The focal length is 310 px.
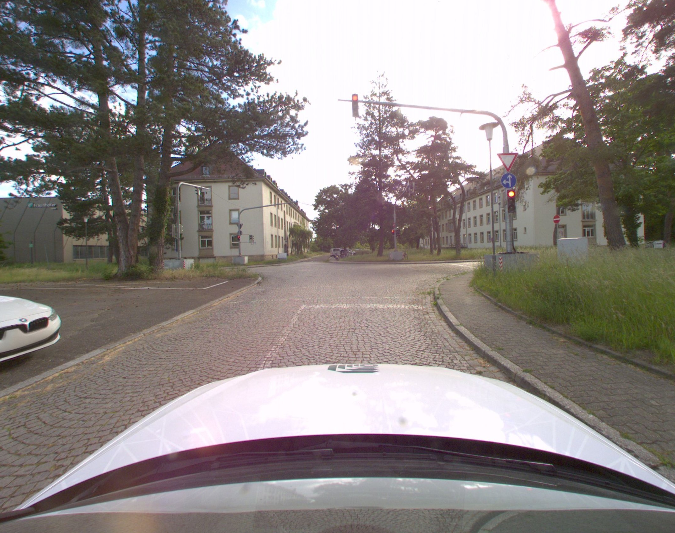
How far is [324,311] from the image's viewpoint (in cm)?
765

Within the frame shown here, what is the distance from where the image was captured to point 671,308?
13.0ft

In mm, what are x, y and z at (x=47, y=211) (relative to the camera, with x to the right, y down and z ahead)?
(-41316, -7803, 44944)

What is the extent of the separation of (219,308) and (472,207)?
2615 inches

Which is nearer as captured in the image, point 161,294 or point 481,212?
point 161,294

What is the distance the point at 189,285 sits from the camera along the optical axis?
1422 centimetres

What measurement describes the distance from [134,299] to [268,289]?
4.49 m

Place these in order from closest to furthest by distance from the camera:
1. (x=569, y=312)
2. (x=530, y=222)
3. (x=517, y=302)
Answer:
1. (x=569, y=312)
2. (x=517, y=302)
3. (x=530, y=222)

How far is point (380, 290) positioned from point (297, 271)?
1215cm

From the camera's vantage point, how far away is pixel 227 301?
33.9 ft

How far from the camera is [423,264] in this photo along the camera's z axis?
25.8 m

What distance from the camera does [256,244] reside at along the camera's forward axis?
147 ft

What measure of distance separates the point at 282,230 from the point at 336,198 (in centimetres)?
1253

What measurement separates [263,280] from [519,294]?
1162cm

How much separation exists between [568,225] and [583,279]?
162 feet

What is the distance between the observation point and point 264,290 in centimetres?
1222

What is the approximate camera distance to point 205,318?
25.1 ft

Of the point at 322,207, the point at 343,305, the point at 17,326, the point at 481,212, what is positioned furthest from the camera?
the point at 481,212

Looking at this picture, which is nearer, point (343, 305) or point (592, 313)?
point (592, 313)

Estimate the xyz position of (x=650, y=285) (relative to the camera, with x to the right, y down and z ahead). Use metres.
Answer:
(4.52, 0.27, 4.30)

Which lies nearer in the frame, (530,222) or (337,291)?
(337,291)

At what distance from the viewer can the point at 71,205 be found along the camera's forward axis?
41.2m

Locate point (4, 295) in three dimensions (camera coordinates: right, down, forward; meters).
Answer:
(-5.26, 0.45, 5.10)
